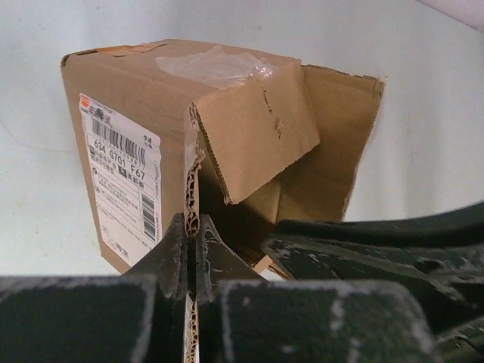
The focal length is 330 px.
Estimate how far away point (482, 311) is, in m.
0.124
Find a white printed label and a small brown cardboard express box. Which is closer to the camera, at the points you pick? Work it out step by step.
White printed label: pixel (123, 145), depth ≈ 17.2 cm
Small brown cardboard express box: pixel (203, 117), depth ≈ 13.5 cm
Compare the depths: 13.5 < 17.2
Closer: small brown cardboard express box
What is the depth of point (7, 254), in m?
0.319
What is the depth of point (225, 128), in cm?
14.3
